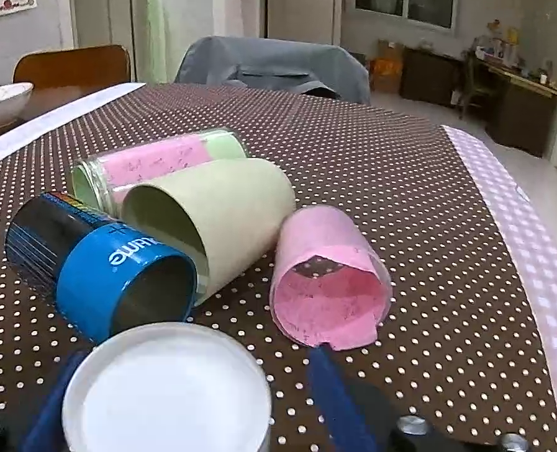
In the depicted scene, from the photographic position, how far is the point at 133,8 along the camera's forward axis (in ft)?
6.69

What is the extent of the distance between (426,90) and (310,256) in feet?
15.50

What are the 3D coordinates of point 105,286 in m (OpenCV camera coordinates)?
(-0.077, 0.027, 0.159)

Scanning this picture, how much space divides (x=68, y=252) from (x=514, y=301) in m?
0.32

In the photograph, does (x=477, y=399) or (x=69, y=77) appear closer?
(x=477, y=399)

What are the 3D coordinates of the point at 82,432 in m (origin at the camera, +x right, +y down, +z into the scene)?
(-0.045, 0.050, 0.073)

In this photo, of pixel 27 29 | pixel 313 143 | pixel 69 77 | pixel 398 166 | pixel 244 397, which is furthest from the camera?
pixel 27 29

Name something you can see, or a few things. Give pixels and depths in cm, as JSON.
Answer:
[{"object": "pale green cup", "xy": [215, 217], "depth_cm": 20.5}, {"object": "pink-and-green cup", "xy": [159, 161], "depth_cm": 26.9}, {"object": "white paper cup", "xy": [175, 446], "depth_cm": 7.7}, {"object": "blue-black cup", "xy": [97, 260], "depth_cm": 16.7}, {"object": "pink cup", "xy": [327, 279], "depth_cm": 25.7}]

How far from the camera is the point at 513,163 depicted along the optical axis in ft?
9.52

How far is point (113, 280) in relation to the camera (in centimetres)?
15.9

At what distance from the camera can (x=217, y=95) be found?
2.245ft

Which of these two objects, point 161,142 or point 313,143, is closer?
point 161,142

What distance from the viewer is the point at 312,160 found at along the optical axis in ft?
1.48

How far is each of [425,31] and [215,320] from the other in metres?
5.18

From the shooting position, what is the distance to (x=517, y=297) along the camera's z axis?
0.889 ft

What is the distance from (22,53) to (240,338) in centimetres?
149.4

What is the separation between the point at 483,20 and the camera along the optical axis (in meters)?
3.92

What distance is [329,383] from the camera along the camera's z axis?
3.87 inches
